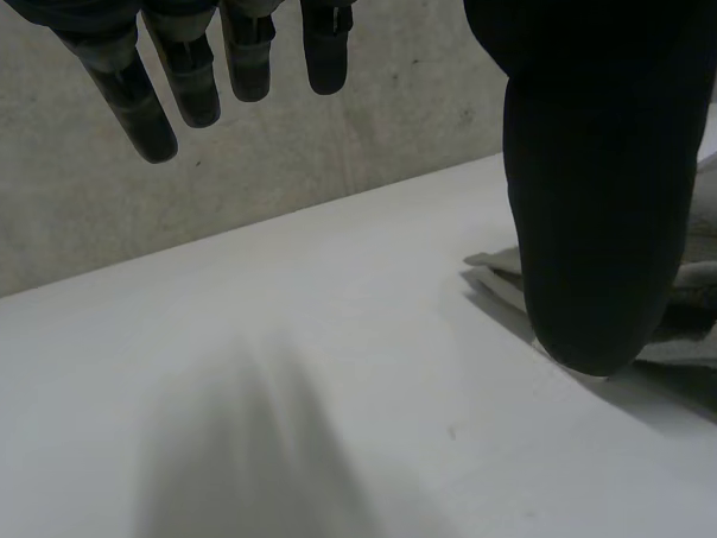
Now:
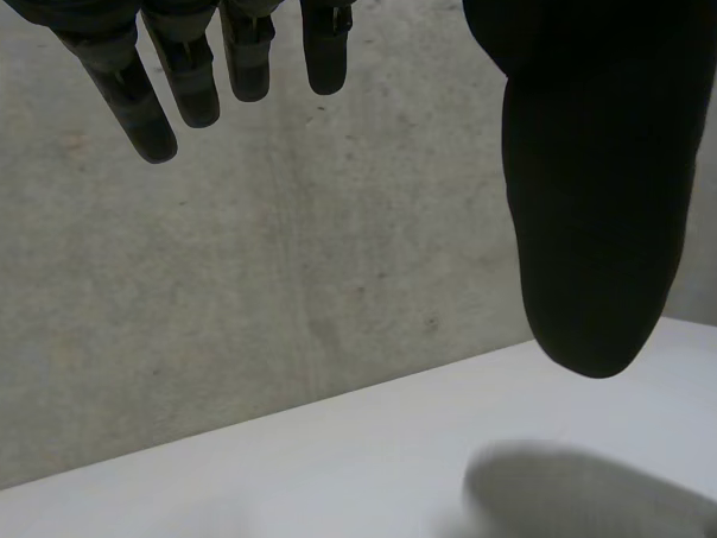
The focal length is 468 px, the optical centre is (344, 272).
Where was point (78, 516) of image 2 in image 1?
[151, 279]
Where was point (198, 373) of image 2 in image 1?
[239, 165]
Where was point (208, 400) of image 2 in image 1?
[251, 193]
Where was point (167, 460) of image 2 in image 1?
[221, 242]
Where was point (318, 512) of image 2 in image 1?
[379, 248]
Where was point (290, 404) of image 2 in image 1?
[330, 197]
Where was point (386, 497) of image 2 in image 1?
[442, 233]
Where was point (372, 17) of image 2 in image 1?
out of view
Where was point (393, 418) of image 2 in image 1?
[435, 193]
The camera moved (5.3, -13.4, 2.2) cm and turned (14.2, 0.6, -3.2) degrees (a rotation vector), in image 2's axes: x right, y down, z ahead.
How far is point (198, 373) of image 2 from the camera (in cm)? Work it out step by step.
In image 1: (239, 165)
Lens distortion: small
Without the rotation = (239, 165) rotated by (-14.2, -0.6, 3.2) degrees = (239, 277)
Shift in y = 277 − 373 = -96 px
Pixels from centre = 277 − 272 = 5 px
Depth = (focal length × move down − pixels from centre × move ahead) / shift = (468 × (-13.4) − 5 × 2.2) / (-96) = (-6271.2 − 11) / (-96) = -6282.2 / (-96) = 65.4 cm
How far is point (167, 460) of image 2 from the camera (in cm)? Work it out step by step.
In image 1: (221, 242)
Lens distortion: small
Without the rotation = (221, 242) rotated by (-14.2, -0.6, 3.2) degrees = (213, 352)
Shift in y = 352 − 460 = -108 px
Pixels from centre = 352 − 272 = 80 px
Depth = (focal length × move down − pixels from centre × move ahead) / shift = (468 × (-13.4) − 80 × 2.2) / (-108) = (-6271.2 − 176) / (-108) = -6447.2 / (-108) = 59.7 cm
